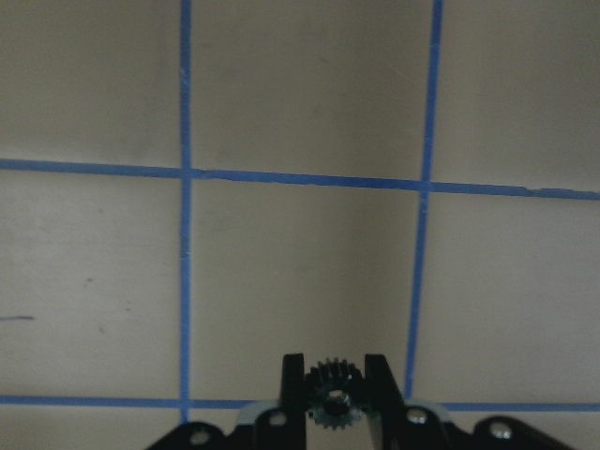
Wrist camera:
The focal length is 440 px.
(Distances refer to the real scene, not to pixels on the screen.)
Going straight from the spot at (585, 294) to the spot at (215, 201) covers 408mm.
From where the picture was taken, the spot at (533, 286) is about 467mm away.
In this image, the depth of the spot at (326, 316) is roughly 456mm.
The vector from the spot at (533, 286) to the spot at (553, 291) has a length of 24mm.
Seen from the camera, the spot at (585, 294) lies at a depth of 472mm.
